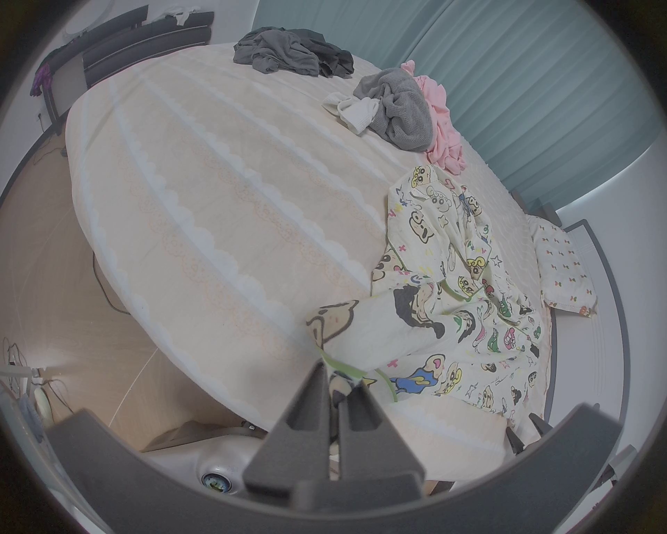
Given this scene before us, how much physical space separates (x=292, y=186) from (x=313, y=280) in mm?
103

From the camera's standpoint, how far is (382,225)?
0.209 meters

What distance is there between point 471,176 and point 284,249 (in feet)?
2.166

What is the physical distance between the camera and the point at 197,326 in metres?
0.109

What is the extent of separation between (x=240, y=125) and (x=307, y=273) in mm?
216

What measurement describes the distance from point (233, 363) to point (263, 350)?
0.079 ft

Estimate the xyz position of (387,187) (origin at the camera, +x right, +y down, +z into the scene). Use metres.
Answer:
(0.079, -0.114, 0.240)

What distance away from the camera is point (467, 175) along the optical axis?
0.455 m

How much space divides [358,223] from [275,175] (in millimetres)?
104

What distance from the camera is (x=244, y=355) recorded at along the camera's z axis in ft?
0.381

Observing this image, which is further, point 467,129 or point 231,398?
point 467,129

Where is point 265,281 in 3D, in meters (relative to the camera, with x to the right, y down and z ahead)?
(-0.053, 0.011, 0.137)

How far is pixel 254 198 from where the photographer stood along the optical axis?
156 millimetres

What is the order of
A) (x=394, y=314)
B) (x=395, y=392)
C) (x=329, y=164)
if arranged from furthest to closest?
1. (x=329, y=164)
2. (x=395, y=392)
3. (x=394, y=314)

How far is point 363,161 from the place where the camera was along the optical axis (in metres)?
0.241

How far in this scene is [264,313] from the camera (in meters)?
0.129

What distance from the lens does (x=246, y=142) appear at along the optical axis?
0.576 feet

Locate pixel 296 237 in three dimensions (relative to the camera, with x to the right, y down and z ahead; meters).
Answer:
(-0.033, -0.026, 0.160)

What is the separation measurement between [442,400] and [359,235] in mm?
212

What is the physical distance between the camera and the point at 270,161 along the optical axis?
178 mm

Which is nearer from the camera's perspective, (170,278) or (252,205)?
(170,278)

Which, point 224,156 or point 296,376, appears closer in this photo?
point 296,376

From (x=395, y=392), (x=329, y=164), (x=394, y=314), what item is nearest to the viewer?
(x=394, y=314)
